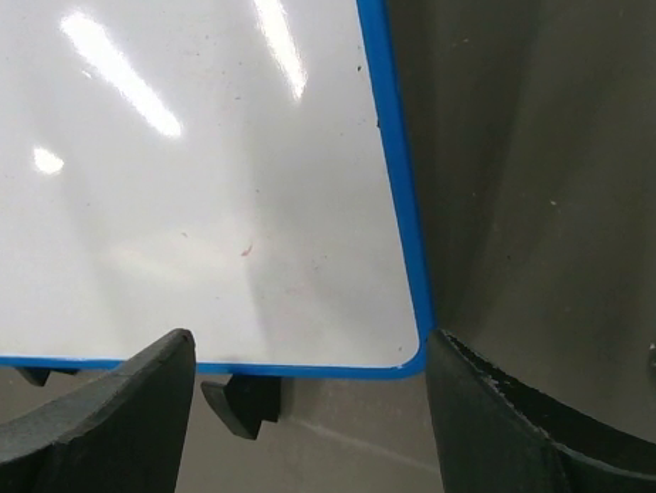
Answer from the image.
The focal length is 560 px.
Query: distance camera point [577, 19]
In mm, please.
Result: 182
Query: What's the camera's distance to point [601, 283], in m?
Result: 0.175
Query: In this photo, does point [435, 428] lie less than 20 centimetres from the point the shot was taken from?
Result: Yes.
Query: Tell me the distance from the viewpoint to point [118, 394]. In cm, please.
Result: 9.9
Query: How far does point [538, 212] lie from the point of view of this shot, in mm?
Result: 186
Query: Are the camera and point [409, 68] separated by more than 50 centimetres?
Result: No.
